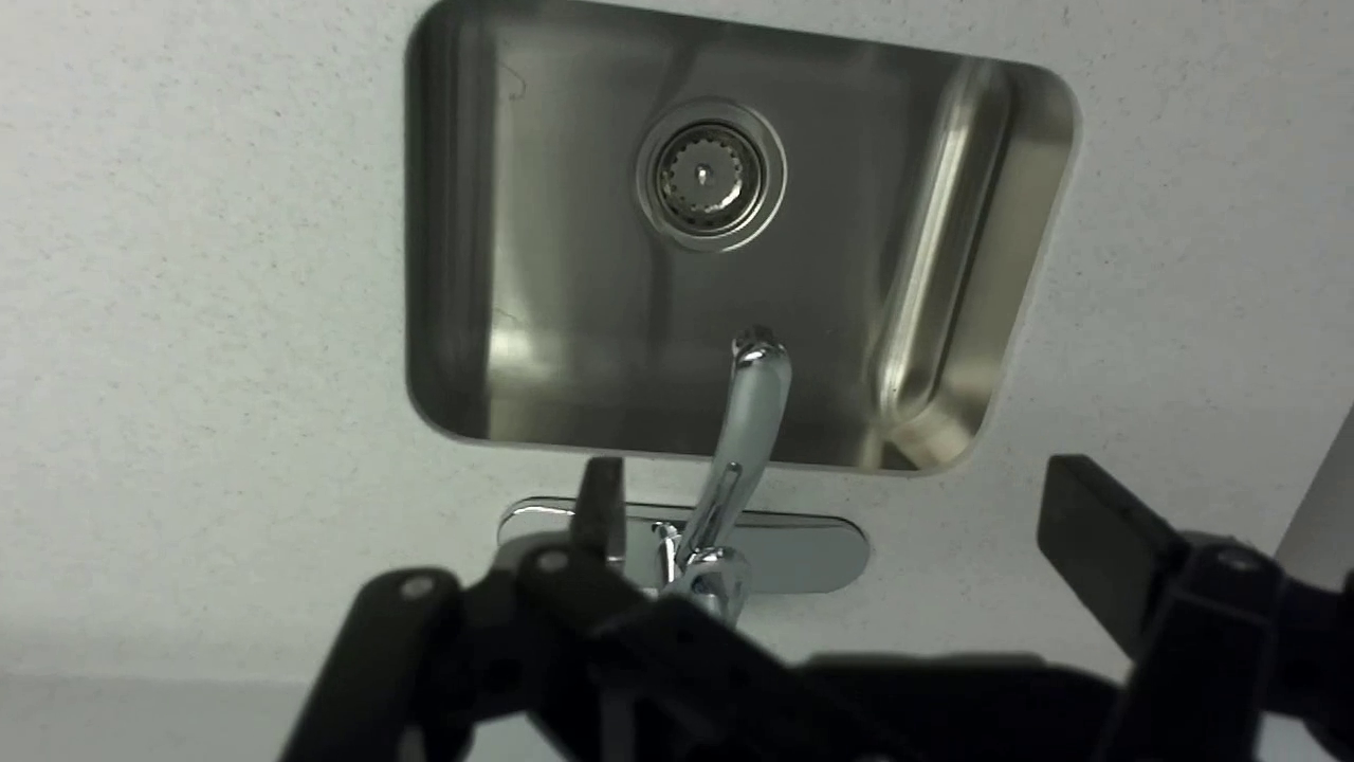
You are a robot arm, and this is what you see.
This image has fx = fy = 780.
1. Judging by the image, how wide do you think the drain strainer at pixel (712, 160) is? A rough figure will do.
About 0.11 metres.
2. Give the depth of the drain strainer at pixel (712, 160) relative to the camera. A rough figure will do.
About 0.60 metres.
